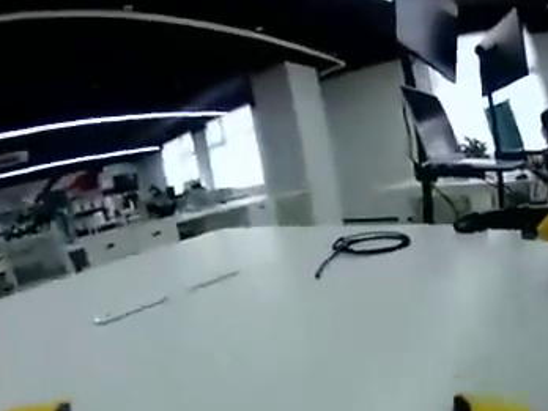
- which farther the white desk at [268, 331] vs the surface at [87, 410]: white desk at [268, 331]
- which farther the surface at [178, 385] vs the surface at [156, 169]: surface at [156, 169]
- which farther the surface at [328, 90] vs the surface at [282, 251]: surface at [328, 90]
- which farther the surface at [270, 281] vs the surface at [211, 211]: surface at [211, 211]
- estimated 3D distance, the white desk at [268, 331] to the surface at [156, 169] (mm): 6687
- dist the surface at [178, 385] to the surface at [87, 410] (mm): 96
